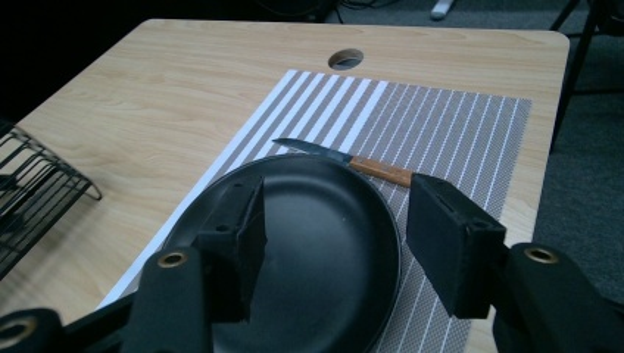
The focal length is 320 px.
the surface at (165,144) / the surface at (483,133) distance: 38.6 centimeters
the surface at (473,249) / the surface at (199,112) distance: 44.8 centimeters
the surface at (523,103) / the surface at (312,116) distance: 22.4 centimeters
